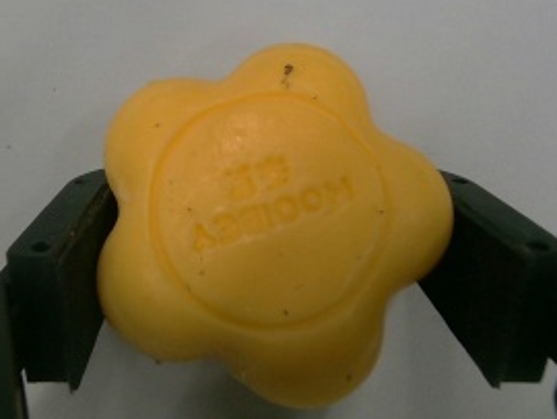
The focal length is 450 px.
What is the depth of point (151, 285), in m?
0.065
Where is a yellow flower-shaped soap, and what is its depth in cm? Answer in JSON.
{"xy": [285, 219], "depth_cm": 6.5}
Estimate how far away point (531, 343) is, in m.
0.068
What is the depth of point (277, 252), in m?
0.065
